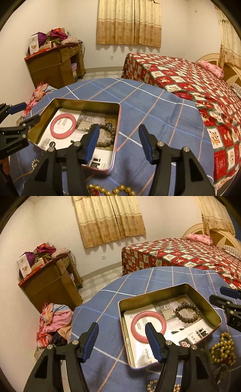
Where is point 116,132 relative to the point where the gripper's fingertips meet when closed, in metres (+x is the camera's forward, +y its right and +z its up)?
(0.019, -0.002, -0.013)

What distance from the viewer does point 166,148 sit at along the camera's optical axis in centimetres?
6.6

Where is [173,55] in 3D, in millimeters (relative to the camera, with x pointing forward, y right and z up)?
(1953, 1537, 1320)

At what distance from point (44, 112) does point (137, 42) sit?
2.150 meters

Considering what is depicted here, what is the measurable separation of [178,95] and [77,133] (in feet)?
1.287

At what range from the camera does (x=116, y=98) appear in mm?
299

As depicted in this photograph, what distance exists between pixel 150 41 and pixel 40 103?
228.8 centimetres

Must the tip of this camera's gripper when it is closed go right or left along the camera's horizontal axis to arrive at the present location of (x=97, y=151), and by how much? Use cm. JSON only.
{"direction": "left", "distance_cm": 4.1}

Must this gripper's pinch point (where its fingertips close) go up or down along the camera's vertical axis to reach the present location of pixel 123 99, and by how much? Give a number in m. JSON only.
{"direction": "up", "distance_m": 0.046}

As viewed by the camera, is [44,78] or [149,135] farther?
[44,78]

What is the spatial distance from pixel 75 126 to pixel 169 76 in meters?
0.531

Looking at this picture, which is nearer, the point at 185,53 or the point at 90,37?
the point at 90,37

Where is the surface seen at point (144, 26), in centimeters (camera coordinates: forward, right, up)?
(145.1, 58.3, 166.9)

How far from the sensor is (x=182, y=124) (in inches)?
7.82

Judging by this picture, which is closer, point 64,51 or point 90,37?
point 64,51

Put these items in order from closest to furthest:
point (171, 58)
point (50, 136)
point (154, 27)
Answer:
point (50, 136)
point (171, 58)
point (154, 27)

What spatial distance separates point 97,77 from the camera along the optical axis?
191.0 cm

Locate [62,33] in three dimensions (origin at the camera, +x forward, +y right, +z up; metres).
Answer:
(0.948, -0.870, 1.084)

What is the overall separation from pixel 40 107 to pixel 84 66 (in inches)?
81.59

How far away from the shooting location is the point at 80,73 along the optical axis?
178.9 cm

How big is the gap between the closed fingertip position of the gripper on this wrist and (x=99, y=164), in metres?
0.083

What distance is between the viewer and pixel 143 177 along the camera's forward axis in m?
0.121

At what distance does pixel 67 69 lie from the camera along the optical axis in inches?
42.13

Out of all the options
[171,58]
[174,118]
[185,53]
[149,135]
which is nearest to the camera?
[149,135]

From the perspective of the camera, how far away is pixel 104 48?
1812 mm

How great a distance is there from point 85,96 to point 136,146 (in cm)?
23.2

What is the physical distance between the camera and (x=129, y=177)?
4.84 inches
